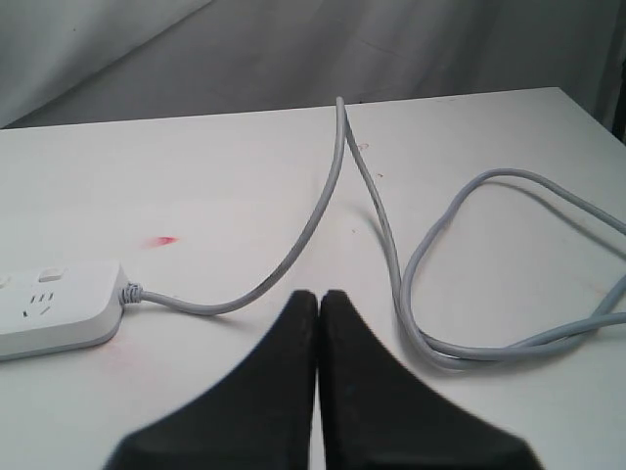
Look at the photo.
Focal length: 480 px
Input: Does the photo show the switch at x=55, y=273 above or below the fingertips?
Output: Above.
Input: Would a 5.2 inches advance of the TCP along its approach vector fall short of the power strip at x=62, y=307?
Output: Yes.
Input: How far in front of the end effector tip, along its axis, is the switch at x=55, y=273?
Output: About 9.2 inches.
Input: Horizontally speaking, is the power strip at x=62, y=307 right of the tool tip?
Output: No.
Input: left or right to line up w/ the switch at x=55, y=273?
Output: Left.
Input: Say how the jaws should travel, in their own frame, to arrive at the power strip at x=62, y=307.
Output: 6.8 inches to the left, then 4.2 inches down, then 7.7 inches forward.
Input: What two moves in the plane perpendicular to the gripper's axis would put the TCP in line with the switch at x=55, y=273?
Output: 7.7 inches to the left, then 3.8 inches down.
